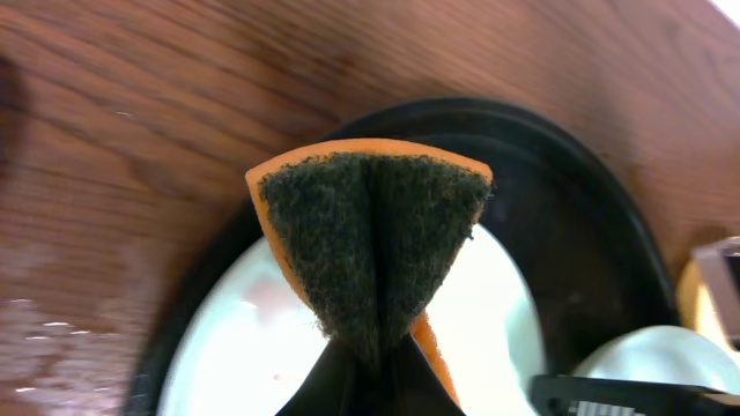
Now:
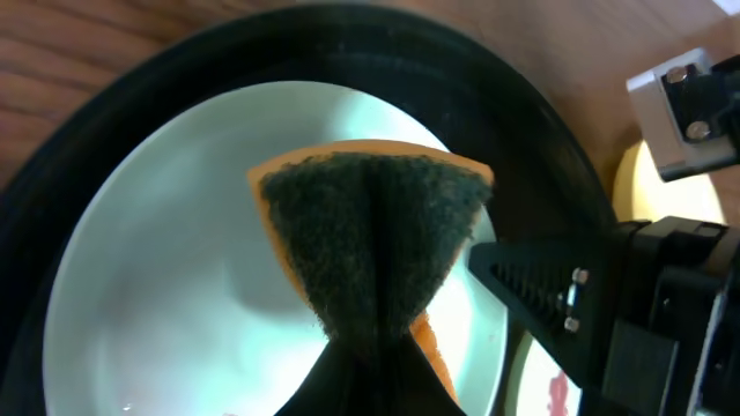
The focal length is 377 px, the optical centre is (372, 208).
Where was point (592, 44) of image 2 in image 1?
[680, 139]
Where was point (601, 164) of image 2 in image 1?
[672, 258]
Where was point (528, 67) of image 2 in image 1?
[614, 157]
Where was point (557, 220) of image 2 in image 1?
[619, 308]
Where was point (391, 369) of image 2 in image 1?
on the gripper
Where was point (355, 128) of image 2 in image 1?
hidden
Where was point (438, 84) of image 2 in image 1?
[531, 168]
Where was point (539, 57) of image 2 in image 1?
[626, 148]
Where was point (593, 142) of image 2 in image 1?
[666, 236]
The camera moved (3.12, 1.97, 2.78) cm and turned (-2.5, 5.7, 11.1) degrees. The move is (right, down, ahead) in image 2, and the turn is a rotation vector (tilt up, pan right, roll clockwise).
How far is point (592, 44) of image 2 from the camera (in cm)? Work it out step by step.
Same point in image 1: (680, 139)
Lens distortion: small
Without the rotation = (680, 139) rotated by (2.5, -5.7, -11.1) degrees = (606, 76)
Parallax in y = 76 - 44 = 32 px
Pixels from centre = 76 - 208 = -132 px
Depth = (focal length * move down - pixels from centre * move ahead) / parallax = (377 * 1.97 - (-132) * 2.78) / 32 = (742.69 - (-366.96)) / 32 = 1109.65 / 32 = 34.7 cm
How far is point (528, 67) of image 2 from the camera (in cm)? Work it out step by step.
Same point in image 1: (614, 157)
Lens distortion: small
Without the rotation = (614, 157) rotated by (2.5, -5.7, -11.1) degrees = (551, 103)
Parallax in y = 103 - 67 = 36 px
Pixels from centre = 103 - 208 = -105 px
Depth = (focal length * move down - pixels from centre * move ahead) / parallax = (377 * 1.97 - (-105) * 2.78) / 36 = (742.69 - (-291.9)) / 36 = 1034.59 / 36 = 28.7 cm
